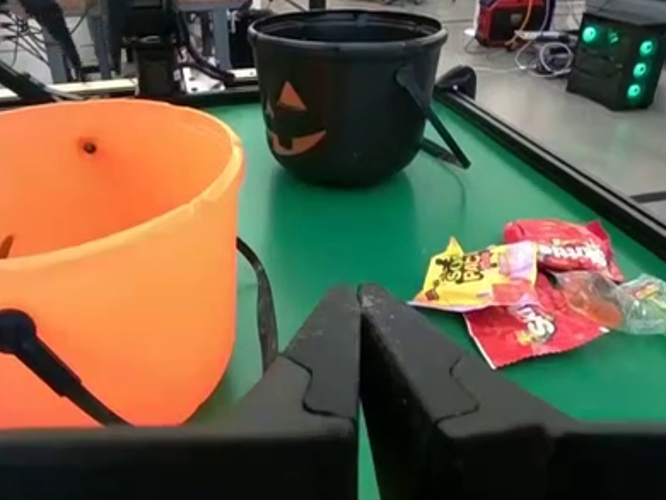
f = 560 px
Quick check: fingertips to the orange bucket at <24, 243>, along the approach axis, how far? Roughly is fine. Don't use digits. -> two hundred thirteen millimetres
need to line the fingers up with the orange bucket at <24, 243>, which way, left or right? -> left
